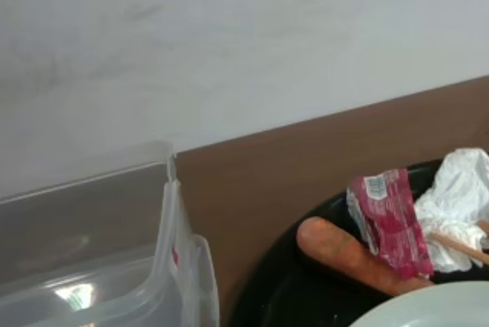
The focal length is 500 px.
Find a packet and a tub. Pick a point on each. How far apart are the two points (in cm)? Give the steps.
Packet: pixel (385, 217), depth ≈ 37.0 cm
Tub: pixel (16, 304), depth ≈ 40.4 cm
Difference across the image ≈ 30.7 cm
Depth difference = 40.4 − 37.0 = 3.4 cm
Total distance = √(difference across the image² + depth difference²) = √(30.7² + 3.4²) = 30.9 cm
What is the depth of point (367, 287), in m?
0.352
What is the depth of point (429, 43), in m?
0.625
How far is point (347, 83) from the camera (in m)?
0.625
